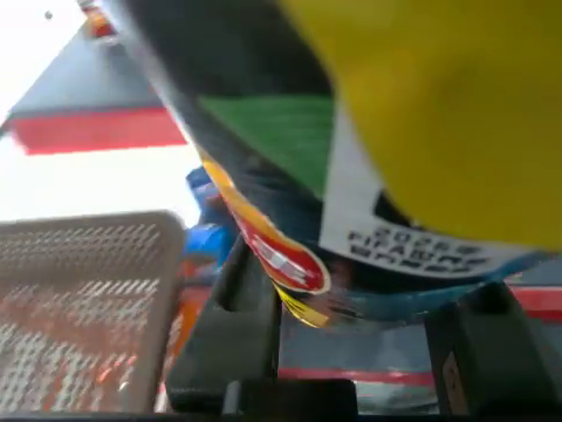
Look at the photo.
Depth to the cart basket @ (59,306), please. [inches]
16.4 inches

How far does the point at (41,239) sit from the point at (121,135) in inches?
5.3 inches

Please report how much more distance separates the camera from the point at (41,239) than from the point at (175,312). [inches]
3.5 inches

